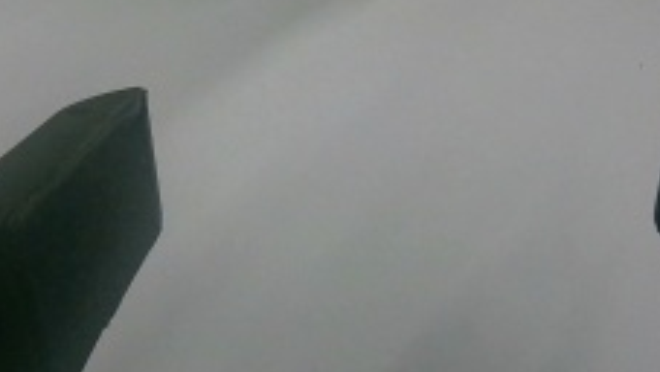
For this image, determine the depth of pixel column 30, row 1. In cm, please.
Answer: 24.9
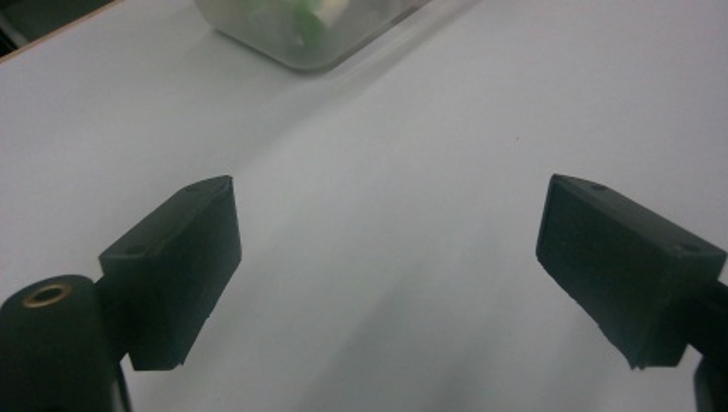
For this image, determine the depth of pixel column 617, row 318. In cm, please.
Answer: 7.7
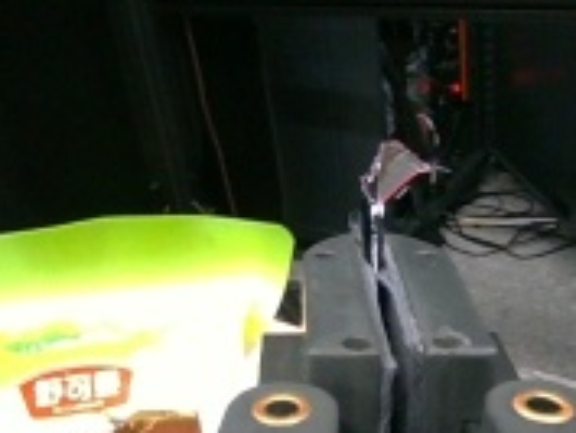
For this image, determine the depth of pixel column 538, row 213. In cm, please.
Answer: 185.4
